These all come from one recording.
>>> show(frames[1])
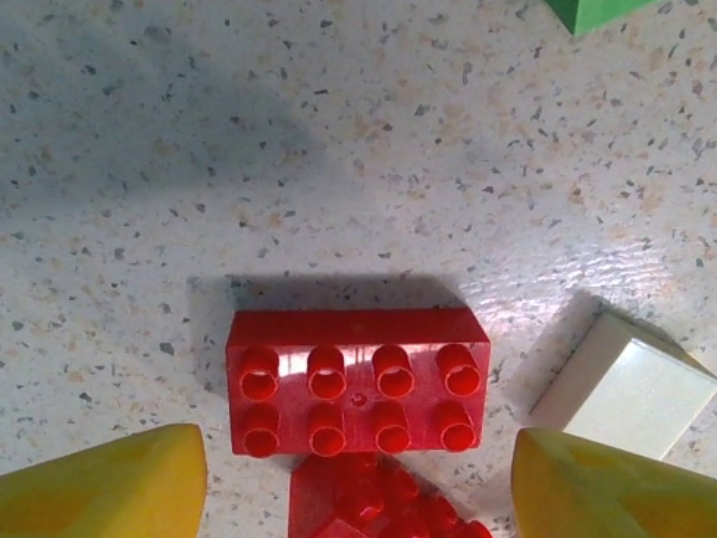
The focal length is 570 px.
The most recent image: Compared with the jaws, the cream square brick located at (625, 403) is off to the right.
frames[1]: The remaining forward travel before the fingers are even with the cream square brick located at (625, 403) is 5 centimetres.
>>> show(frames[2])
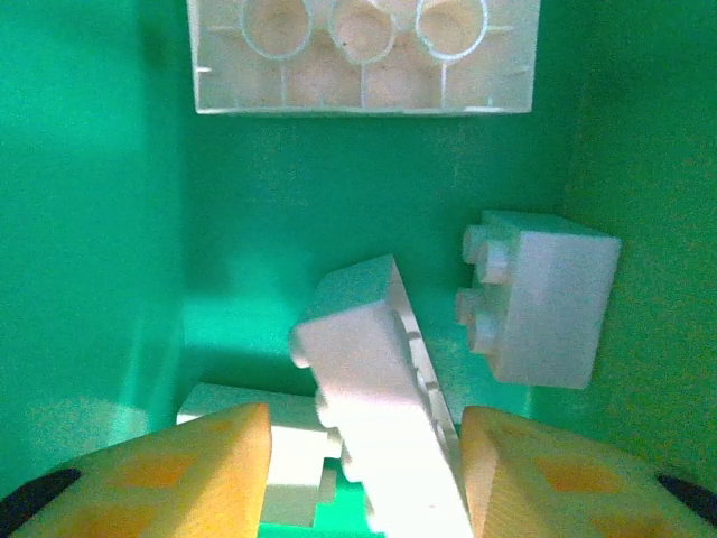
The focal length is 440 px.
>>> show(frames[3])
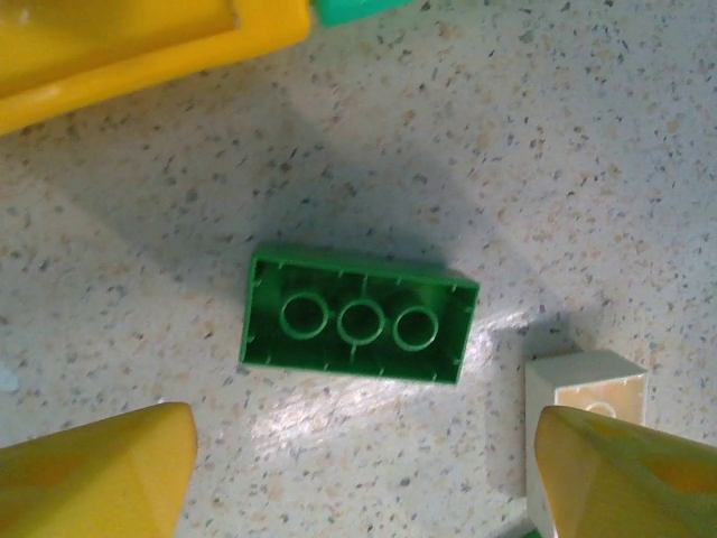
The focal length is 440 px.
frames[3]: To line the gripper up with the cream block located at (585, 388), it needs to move 7 centimetres right.
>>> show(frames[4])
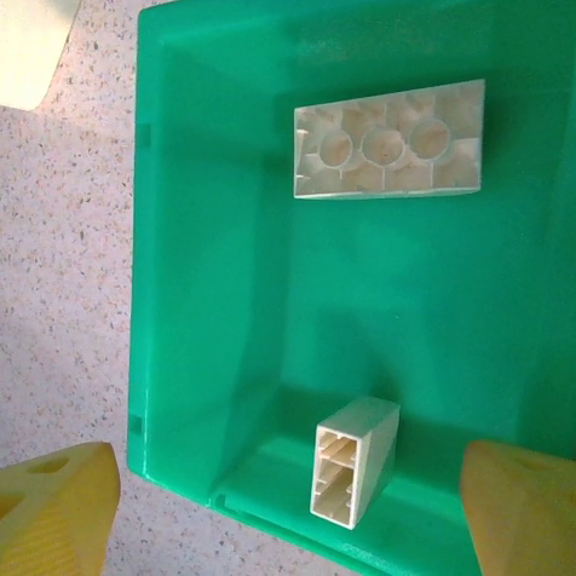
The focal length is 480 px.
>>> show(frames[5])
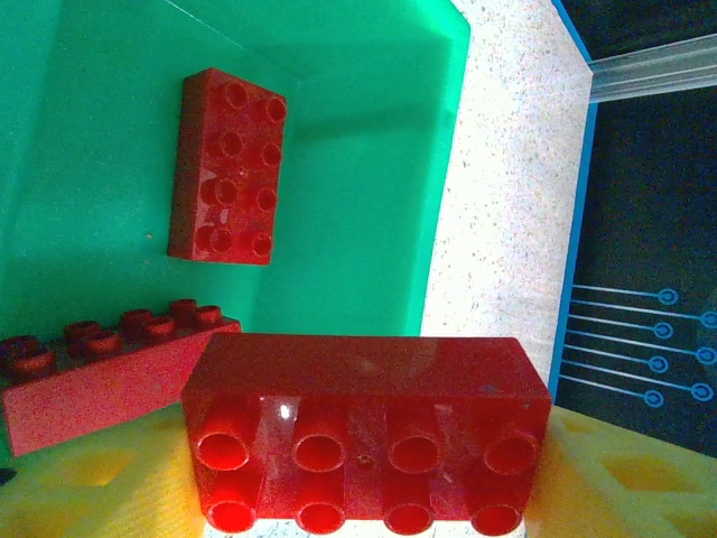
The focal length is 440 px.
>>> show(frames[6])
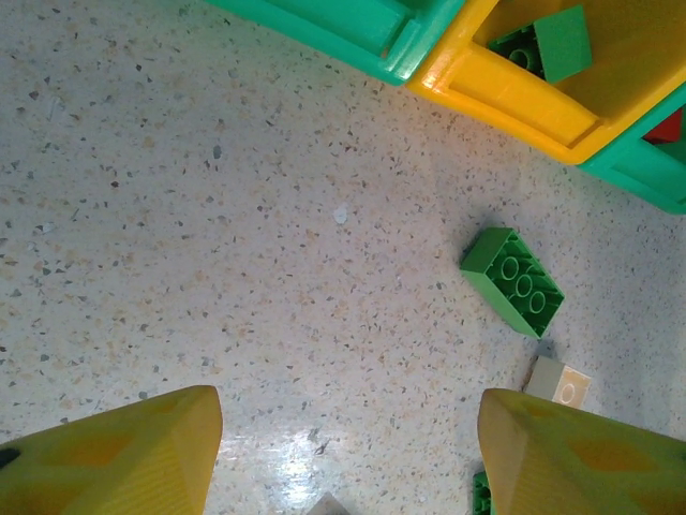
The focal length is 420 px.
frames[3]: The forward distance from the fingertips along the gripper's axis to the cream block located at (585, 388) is 4 centimetres.
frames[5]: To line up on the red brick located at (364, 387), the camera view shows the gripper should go up.
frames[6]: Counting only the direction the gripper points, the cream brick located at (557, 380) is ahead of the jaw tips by 13 centimetres.
